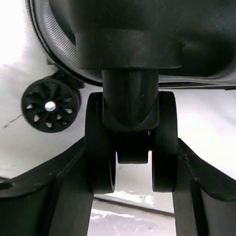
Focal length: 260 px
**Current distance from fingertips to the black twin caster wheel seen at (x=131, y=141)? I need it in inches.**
1.1 inches

